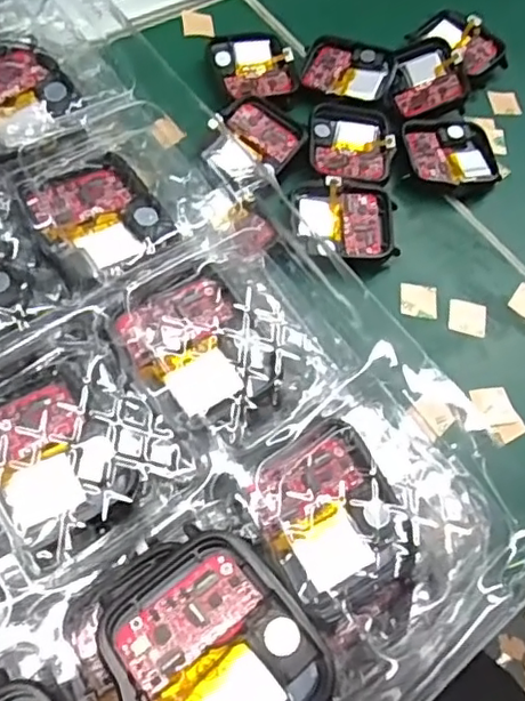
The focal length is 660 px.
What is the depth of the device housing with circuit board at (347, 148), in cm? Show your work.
Endpoints: (308, 144), (396, 144)
Actual size ≈ 3.9 cm
Size in pixels = 396 - 308 = 88 px
Depth = focal length * actual size / size in pixels = 660 * 3.9 / 88 = 29.2 cm
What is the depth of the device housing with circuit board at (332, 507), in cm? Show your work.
Endpoints: (285, 446), (385, 610)
Actual size ≈ 4.8 cm
Size in pixels = sqrt((385 - 285)^2 + (610 - 446)^2) = 192 px
Depth = focal length * actual size / size in pixels = 660 * 4.8 / 192 = 16.5 cm
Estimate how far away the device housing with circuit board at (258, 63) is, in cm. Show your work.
Endpoints: (207, 61), (295, 61)
Actual size ≈ 4.1 cm
Size in pixels = 295 - 207 = 88 px
Depth = focal length * actual size / size in pixels = 660 * 4.1 / 88 = 30.7 cm
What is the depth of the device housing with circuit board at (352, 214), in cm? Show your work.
Endpoints: (293, 204), (394, 231)
Actual size ≈ 4.4 cm
Size in pixels = sqrt((394 - 293)^2 + (231 - 204)^2) = 105 px
Depth = focal length * actual size / size in pixels = 660 * 4.4 / 105 = 27.7 cm
